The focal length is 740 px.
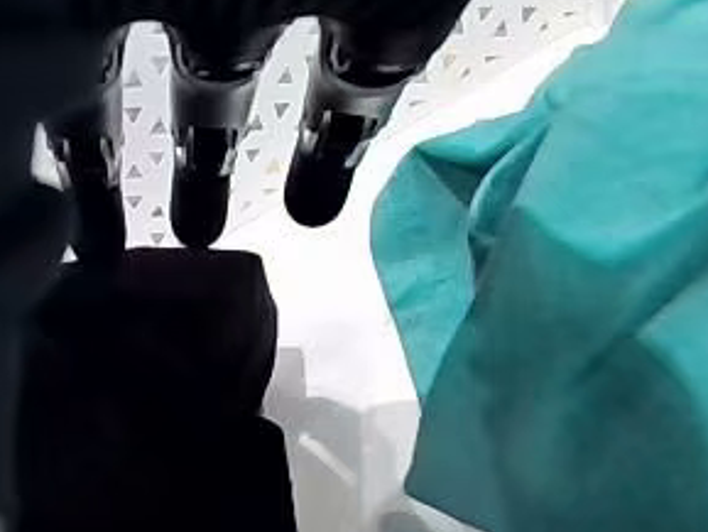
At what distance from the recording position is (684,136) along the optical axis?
0.146 m

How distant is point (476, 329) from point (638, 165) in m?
0.043

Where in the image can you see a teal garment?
(660, 327)

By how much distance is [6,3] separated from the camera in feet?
0.147

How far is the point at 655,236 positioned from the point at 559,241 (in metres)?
0.016

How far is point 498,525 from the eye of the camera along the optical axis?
157 mm

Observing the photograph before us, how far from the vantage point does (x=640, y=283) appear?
0.141 m

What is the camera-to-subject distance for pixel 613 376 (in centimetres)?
14.3

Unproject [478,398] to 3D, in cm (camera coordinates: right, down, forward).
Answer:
(2.6, 2.9, 16.3)

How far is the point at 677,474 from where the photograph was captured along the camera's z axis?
0.438 feet

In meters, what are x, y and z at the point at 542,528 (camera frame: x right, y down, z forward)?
(0.035, 0.051, 0.148)

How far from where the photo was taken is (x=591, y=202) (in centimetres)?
14.9

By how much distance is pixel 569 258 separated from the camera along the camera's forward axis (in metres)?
0.147
